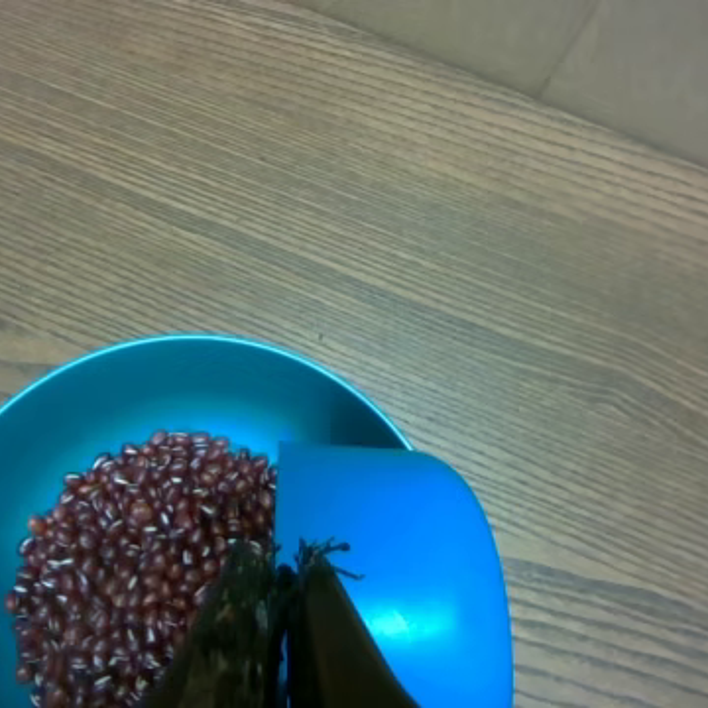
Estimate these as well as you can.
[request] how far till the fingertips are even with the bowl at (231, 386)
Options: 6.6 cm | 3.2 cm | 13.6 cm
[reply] 13.6 cm
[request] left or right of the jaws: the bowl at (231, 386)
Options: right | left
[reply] left
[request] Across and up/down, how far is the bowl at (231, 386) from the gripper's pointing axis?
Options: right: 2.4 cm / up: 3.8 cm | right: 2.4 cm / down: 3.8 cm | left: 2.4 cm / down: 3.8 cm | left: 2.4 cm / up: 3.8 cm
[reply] left: 2.4 cm / down: 3.8 cm
